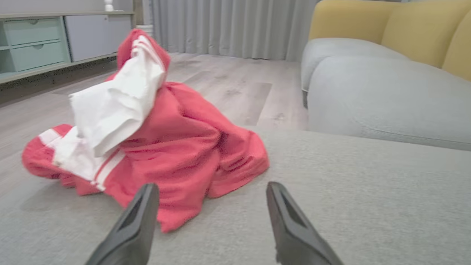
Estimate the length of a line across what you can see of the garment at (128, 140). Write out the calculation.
Physical span ≈ 15.8 cm
Opposite edges: (78, 94), (201, 206)
Span in pixels = √((201 - 78)² + (206 - 94)²) = 166 px
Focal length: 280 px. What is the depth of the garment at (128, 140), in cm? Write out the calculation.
Depth = focal length · physical span / span in pixels = 280 · 15.8 / 166 = 26.7 cm
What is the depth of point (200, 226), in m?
0.24
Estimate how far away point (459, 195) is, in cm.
27.5
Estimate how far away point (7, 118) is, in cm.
147.7
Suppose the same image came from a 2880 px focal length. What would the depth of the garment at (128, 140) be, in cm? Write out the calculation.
Depth = focal length · physical span / span in pixels = 2880 · 15.8 / 166 = 274.1 cm
